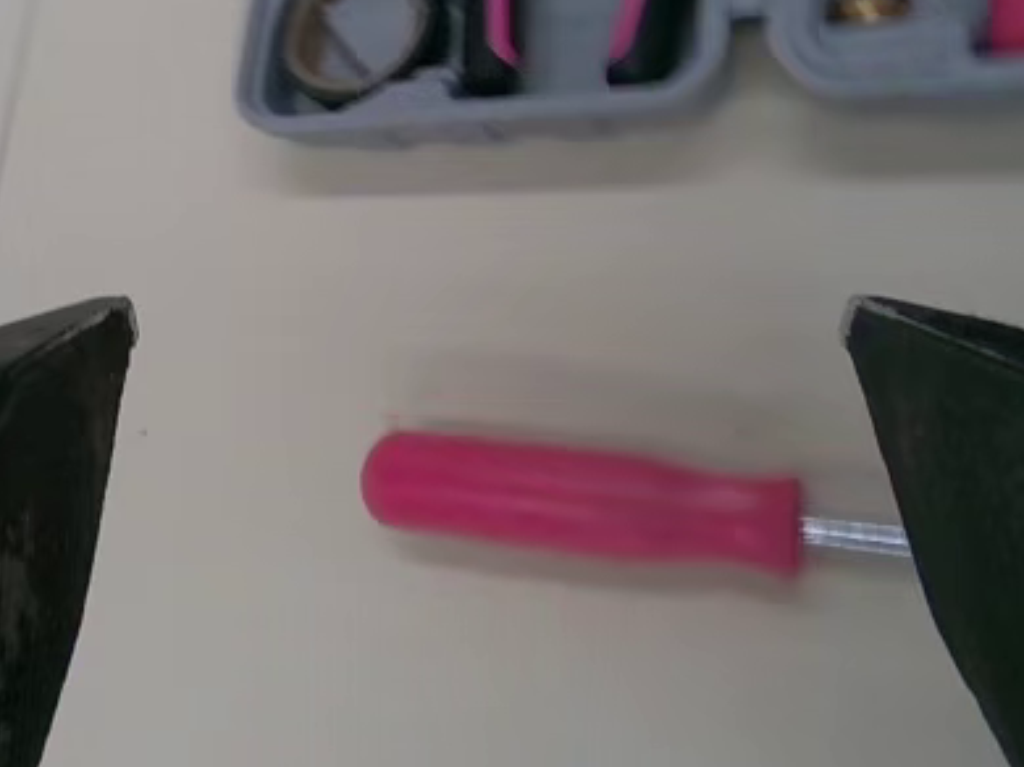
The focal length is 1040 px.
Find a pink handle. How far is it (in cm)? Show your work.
Pixel: (589, 503)
Opposite edges: (362, 478), (798, 527)
Size in pixels = √((798 - 362)² + (527 - 478)²) = 439 px
Actual size ≈ 8.5 cm
Distance = focal length · actual size / size in pixels = 1040 · 8.5 / 439 = 20.1 cm
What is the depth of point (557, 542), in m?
0.196
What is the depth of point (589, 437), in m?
0.213
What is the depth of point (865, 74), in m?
0.185
